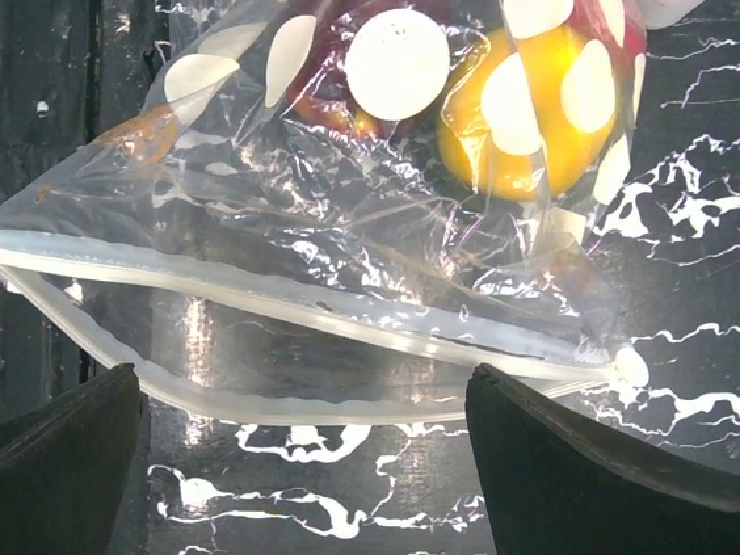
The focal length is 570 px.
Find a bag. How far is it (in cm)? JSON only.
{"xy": [298, 243], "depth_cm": 14.7}
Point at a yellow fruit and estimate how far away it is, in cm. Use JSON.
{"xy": [499, 173], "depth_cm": 17.0}
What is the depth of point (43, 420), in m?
0.102
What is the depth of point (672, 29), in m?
0.282
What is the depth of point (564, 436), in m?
0.094
